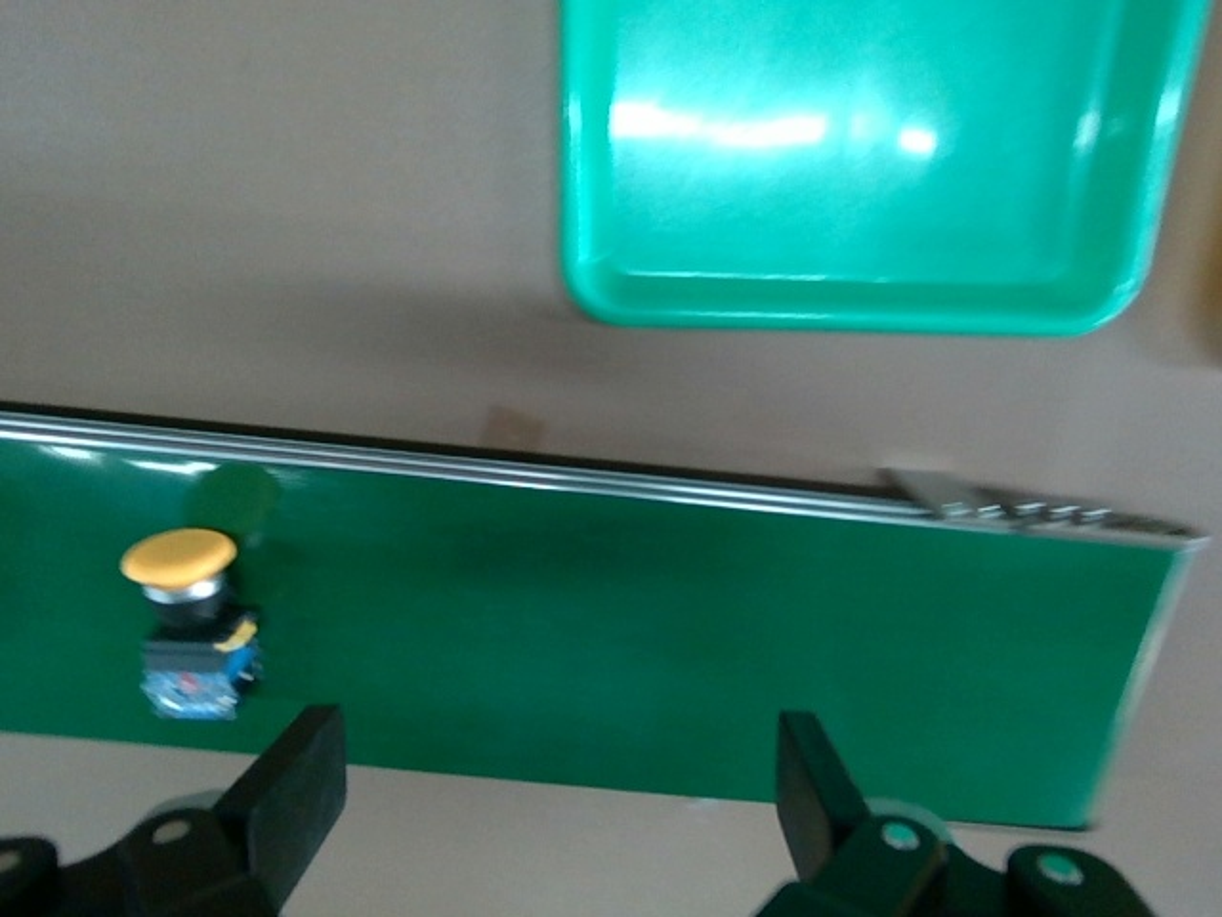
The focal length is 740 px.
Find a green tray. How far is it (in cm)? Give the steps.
Location: (787, 163)
Endpoints: (562, 167), (1169, 167)
Size in pixels = 1169 - 562 = 607 px
Actual size: about 25.3 cm
Depth = focal length * actual size / size in pixels = 740 * 25.3 / 607 = 30.8 cm
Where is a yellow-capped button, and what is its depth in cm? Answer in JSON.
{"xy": [180, 558], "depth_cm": 30.3}
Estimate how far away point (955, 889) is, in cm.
10.0
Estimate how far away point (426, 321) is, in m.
0.353
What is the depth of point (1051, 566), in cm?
31.4
